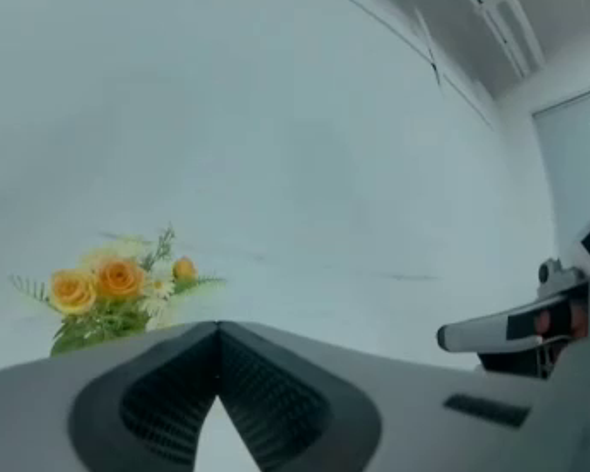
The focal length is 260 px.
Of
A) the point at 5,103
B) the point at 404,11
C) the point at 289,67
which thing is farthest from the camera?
the point at 404,11

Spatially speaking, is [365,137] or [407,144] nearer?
[365,137]

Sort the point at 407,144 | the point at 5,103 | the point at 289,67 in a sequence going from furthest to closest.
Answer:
the point at 407,144 → the point at 289,67 → the point at 5,103

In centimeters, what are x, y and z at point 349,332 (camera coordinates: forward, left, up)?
(63.1, -13.5, -22.8)

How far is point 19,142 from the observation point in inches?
9.29

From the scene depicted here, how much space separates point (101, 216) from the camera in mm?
325

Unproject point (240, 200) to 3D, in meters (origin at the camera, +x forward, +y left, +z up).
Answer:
(0.474, 0.100, 0.065)

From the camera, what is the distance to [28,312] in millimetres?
251

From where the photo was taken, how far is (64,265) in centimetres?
28.9

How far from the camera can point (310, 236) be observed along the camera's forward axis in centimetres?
57.0

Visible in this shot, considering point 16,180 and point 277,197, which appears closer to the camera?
point 16,180

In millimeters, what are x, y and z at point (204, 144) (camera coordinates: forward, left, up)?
(434, 161, 169)

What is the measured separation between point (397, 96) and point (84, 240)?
1020 mm

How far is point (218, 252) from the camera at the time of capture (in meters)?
0.443

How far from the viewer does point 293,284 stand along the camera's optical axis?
21.11 inches

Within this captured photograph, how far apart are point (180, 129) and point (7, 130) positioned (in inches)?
12.20

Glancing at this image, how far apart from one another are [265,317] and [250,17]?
0.710 meters

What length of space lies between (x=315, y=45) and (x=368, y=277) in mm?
651

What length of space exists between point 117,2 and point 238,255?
0.604 m

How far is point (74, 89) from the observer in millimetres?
287

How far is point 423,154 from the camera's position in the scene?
0.911m

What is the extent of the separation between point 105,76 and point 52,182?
0.729ft

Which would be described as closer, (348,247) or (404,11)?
(348,247)
